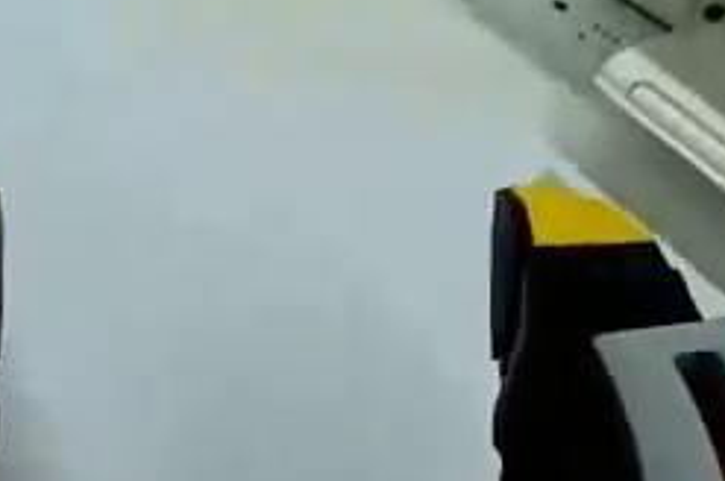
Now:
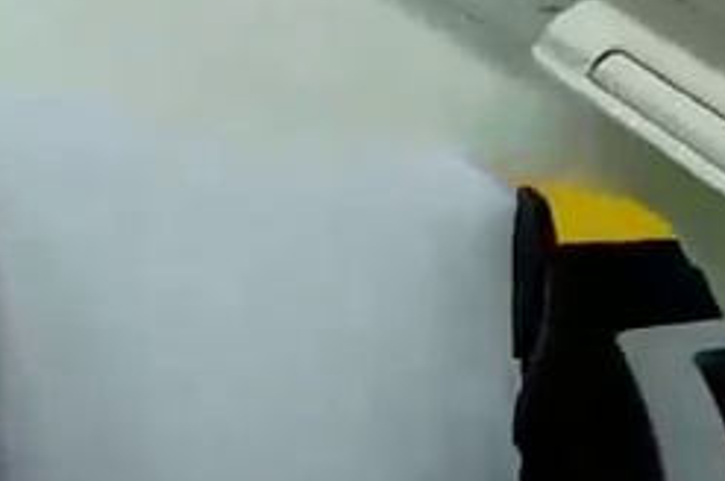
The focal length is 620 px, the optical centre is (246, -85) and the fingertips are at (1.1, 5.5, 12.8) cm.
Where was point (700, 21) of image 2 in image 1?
[703, 66]
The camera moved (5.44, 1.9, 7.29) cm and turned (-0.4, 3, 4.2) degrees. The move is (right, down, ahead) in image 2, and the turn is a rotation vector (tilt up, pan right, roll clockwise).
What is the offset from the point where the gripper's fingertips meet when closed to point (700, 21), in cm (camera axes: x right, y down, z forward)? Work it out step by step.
Same point in image 1: (703, 66)
Lens distortion: too large to triangulate
Estimated depth ≈ 14.4 cm
Right of the camera ≈ 13.3 cm
Down from the camera ≈ 3.1 cm
From the fingertips = (right, down, depth) - fingertips = (13.3, 3.1, 14.4) - (1.1, 5.5, 12.8) = (12.2, -2.4, 1.6) cm
Would closing now pinch that exact spot? no
